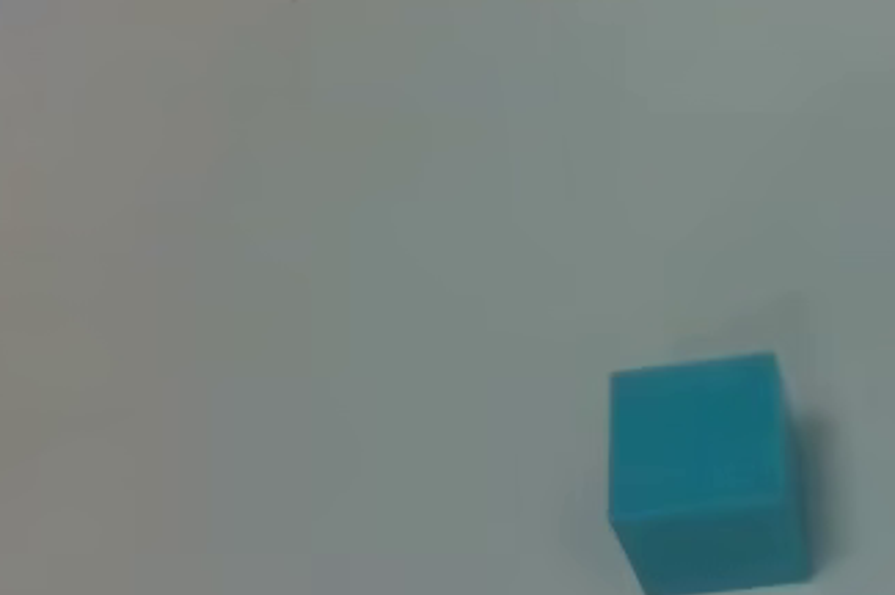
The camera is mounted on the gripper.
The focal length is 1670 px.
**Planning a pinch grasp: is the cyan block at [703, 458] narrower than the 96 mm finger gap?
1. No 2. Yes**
2.

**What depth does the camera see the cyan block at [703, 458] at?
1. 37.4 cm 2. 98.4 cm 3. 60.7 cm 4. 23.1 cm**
1.

